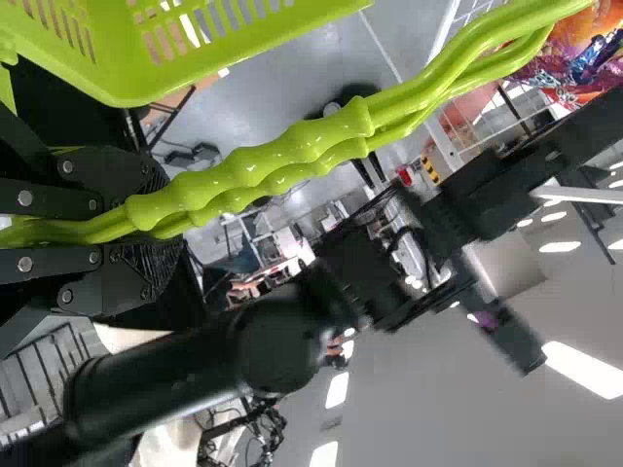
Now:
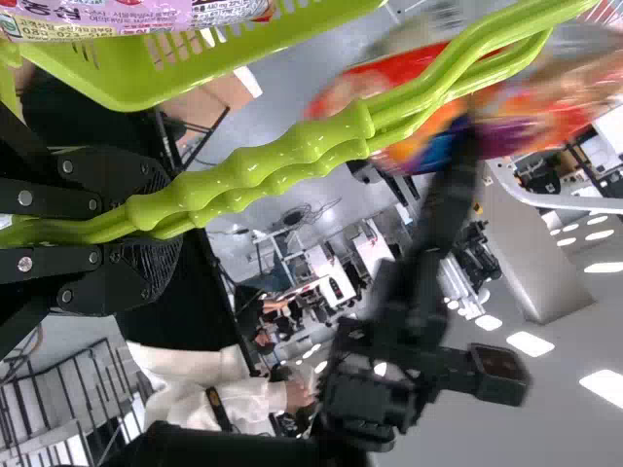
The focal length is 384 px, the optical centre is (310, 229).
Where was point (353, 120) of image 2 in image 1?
moved
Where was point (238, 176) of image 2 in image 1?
moved
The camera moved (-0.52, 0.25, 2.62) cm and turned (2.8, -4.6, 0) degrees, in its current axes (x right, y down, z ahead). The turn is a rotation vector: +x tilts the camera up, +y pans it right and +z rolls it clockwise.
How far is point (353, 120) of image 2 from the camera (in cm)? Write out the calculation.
Same point in image 1: it moved, so can't triangulate
Estimated depth ≈ 13.8 cm
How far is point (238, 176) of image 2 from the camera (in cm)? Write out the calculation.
Same point in image 1: it moved, so can't triangulate
Estimated depth ≈ 13.9 cm
